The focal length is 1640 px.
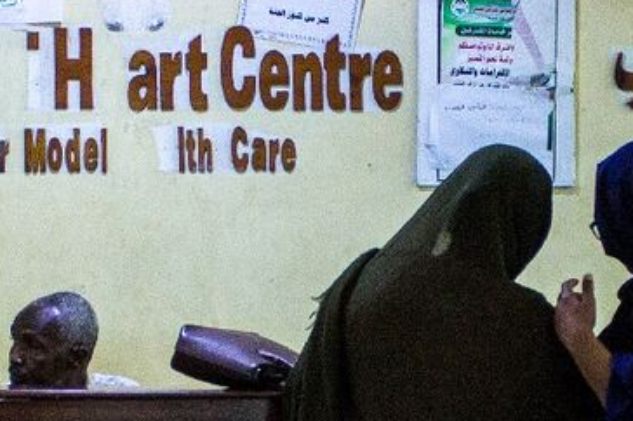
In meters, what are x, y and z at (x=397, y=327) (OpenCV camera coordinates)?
(0.13, 0.19, 2.64)

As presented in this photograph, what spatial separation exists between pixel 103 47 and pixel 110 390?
6.66ft

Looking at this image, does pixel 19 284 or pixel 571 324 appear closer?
pixel 571 324

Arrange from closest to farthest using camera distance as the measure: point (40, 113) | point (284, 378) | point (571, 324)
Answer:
1. point (571, 324)
2. point (284, 378)
3. point (40, 113)

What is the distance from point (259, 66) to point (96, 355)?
0.99 meters

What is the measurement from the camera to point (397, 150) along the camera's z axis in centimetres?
501

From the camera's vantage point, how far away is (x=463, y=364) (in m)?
2.60

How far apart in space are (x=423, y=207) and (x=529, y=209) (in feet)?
0.70

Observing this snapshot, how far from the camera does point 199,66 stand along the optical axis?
492 cm

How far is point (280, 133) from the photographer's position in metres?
4.96

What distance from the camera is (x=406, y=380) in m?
2.64

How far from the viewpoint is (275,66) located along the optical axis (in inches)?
195

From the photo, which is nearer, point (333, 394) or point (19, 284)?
point (333, 394)

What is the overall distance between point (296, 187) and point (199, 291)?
43 centimetres

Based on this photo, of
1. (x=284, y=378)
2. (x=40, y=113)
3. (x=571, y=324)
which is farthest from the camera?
(x=40, y=113)

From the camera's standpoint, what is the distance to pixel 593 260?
16.8 feet

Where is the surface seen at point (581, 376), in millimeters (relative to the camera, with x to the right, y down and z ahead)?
(412, 258, 2556)

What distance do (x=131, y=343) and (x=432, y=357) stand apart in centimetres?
242

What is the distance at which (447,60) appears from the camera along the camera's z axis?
16.4 ft

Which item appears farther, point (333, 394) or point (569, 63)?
point (569, 63)

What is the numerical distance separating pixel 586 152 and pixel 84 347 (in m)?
2.07

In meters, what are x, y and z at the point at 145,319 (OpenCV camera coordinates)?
(-0.51, 0.32, 4.92)

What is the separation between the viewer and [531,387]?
2.59m
